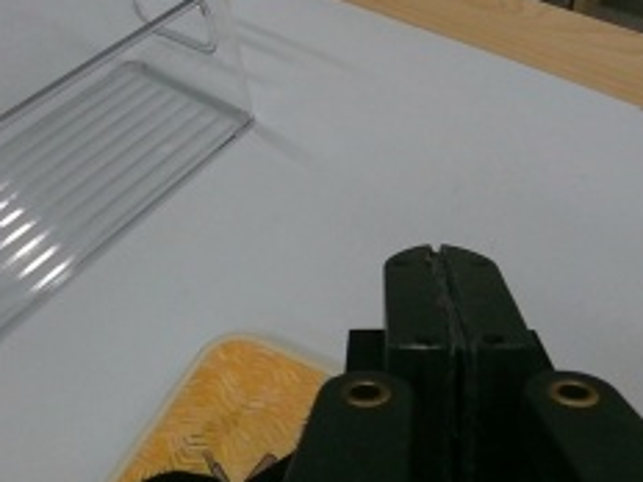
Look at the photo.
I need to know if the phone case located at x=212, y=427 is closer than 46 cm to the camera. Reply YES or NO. YES
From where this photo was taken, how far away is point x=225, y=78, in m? 0.289 m
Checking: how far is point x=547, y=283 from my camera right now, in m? 0.224 m
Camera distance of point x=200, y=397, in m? 0.198 m
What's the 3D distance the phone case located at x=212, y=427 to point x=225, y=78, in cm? 16.6 cm
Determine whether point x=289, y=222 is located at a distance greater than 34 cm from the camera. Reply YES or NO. NO
